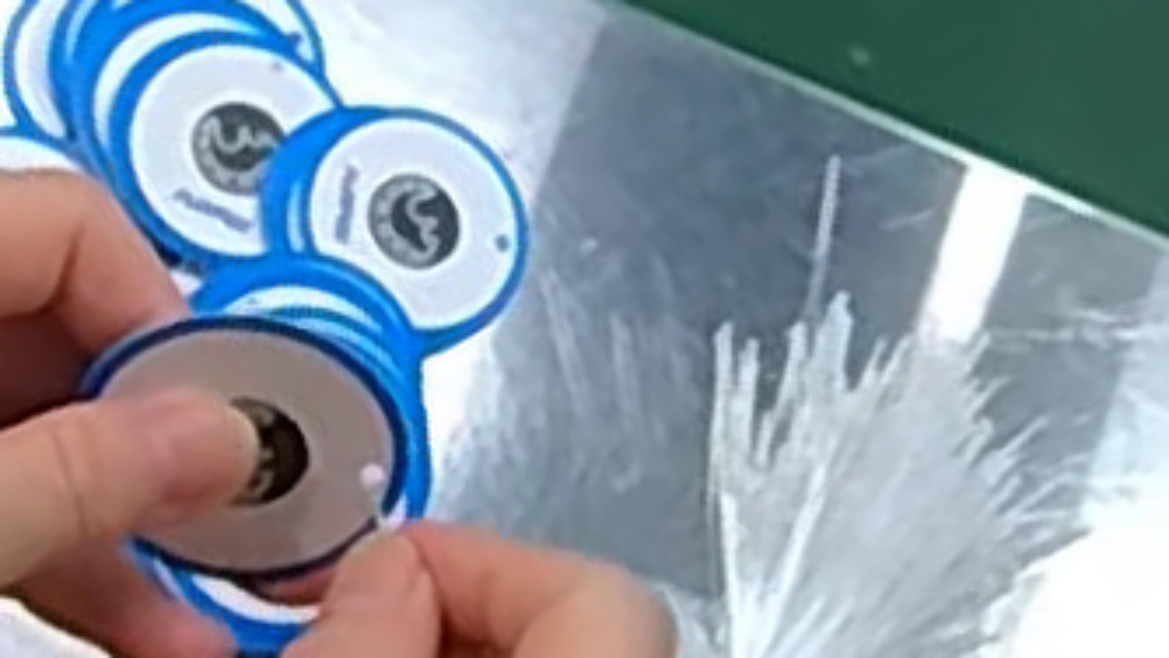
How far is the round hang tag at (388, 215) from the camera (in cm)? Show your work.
Opposite edges: (282, 228), (527, 228)
True size ≈ 5.0 cm
Apparent size = 527 - 282 = 245 px
Focal length ≈ 2300 px
Distance = focal length × true size / apparent size = 2300 × 5.0 / 245 = 46.9 cm
